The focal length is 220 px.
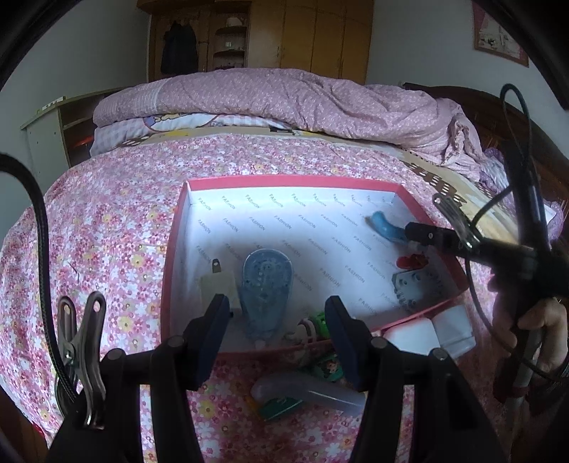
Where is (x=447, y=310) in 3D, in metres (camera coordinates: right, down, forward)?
(0.154, 0.059, 0.144)

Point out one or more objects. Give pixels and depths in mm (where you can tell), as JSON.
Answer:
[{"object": "green toy", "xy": [317, 322], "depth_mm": 141}, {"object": "folded pink quilt", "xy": [285, 100], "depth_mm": 615}, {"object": "clear tube", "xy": [309, 392]}, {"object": "grey plate", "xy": [414, 285], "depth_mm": 189}, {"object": "white plug", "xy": [218, 285], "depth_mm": 145}, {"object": "pink-rimmed box", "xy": [176, 228], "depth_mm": 176}]

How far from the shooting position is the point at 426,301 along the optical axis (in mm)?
176

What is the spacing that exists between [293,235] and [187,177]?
188 mm

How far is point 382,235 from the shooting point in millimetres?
237

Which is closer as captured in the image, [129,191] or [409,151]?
[129,191]

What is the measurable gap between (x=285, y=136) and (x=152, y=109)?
1.531 ft

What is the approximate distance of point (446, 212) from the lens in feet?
0.392

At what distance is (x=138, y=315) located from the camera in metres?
0.146

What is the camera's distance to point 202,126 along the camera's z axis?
2.039ft

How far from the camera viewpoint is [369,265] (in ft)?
0.675

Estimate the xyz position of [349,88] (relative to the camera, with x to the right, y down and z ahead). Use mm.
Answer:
(265, -561, 607)

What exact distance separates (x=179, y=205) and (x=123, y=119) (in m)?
0.703

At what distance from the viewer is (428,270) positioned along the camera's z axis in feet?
0.662

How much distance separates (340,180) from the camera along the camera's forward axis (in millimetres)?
255

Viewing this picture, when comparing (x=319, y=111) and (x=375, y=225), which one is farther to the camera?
(x=319, y=111)

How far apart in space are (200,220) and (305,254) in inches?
4.40

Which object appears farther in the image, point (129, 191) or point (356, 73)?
point (356, 73)
